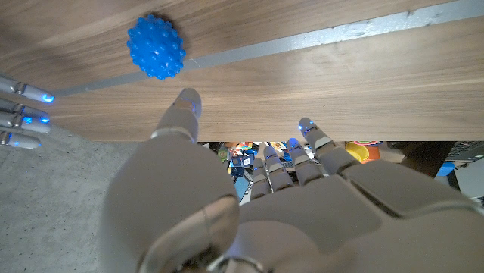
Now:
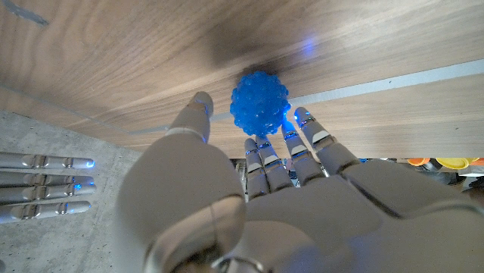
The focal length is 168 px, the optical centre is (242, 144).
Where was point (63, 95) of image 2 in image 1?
out of view
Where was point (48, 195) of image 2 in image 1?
out of view
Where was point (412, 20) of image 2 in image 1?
out of view
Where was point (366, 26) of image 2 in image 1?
out of view
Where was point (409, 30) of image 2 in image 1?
out of view
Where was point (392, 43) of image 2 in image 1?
out of view
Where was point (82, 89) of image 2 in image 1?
out of view
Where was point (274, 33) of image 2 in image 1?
out of view
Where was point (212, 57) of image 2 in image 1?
out of view
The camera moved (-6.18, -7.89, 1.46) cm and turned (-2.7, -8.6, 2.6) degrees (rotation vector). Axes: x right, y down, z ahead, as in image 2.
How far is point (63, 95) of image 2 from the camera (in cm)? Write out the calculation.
Match in image 1: out of view, so can't triangulate
Depth by eye ≈ 32.5 cm
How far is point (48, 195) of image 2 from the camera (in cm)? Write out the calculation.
Match in image 1: out of view, so can't triangulate
Depth by eye ≈ 22.5 cm
